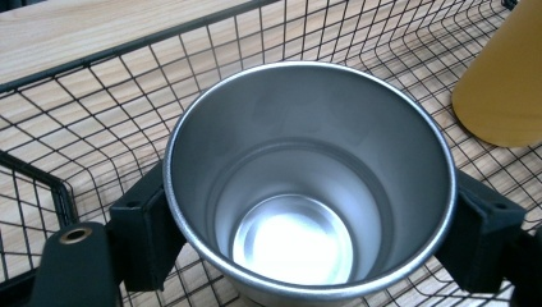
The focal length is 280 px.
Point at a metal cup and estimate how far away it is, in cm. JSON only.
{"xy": [356, 182], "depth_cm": 10.8}
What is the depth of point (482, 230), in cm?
6.1
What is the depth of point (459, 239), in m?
0.068
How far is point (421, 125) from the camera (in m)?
0.077
